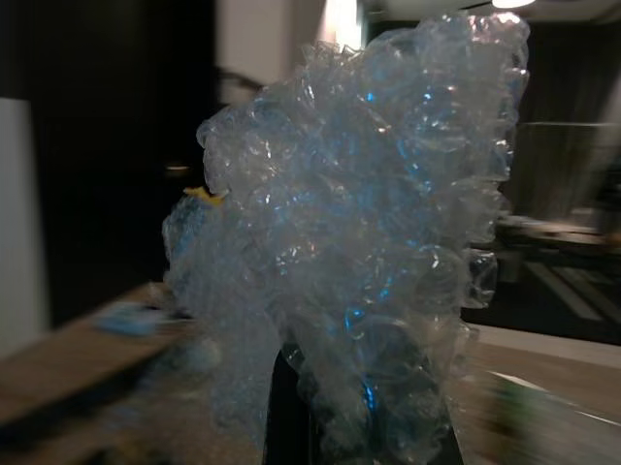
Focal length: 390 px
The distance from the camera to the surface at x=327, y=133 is 97 mm.
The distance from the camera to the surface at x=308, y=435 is 67 mm.
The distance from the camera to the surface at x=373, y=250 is 85 mm.
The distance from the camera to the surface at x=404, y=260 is 83 mm.
